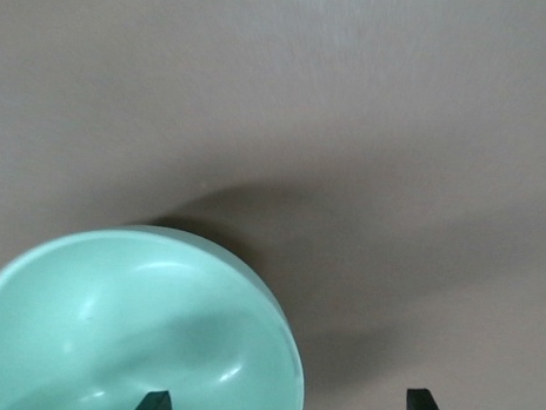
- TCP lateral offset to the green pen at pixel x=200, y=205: Not in view.
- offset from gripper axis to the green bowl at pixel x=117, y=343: Left by 8.8cm / up by 0.1cm.
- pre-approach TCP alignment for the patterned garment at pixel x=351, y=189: Not in this picture.
